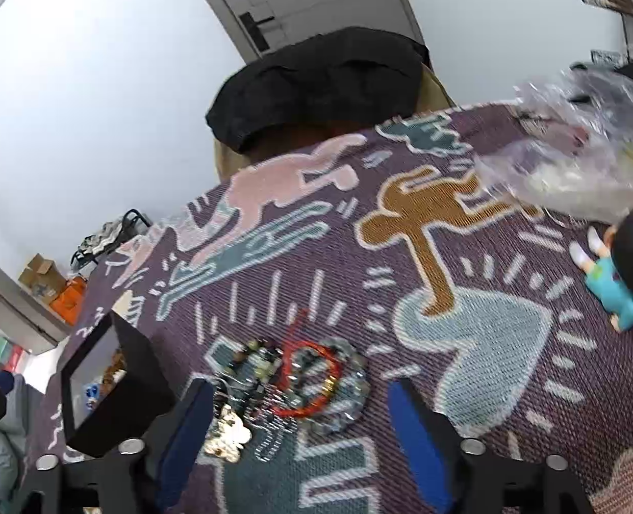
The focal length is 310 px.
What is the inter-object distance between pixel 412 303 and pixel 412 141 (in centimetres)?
25.1

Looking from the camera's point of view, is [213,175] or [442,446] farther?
[213,175]

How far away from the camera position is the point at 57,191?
155.3cm

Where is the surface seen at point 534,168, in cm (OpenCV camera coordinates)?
(19.8, -8.9, 22.9)

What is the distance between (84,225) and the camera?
69.20 inches

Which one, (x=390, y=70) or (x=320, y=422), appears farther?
(x=390, y=70)

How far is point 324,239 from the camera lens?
0.314m

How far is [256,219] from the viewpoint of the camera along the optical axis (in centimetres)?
39.9

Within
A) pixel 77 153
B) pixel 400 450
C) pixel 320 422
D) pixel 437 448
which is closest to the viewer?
pixel 437 448

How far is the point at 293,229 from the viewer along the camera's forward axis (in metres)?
0.348

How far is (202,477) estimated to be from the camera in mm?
177

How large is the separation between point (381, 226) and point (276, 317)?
0.129 m

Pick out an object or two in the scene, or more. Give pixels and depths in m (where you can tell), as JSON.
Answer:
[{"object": "crumpled clear plastic bag", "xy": [601, 152]}, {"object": "box", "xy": [126, 386], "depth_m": 0.202}]

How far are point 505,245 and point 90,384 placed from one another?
44.6cm

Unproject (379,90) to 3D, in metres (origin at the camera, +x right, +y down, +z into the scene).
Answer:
(0.124, -0.329, 0.545)

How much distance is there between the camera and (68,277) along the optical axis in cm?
201.9

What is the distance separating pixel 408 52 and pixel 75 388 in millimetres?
795

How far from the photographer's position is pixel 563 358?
0.144 meters
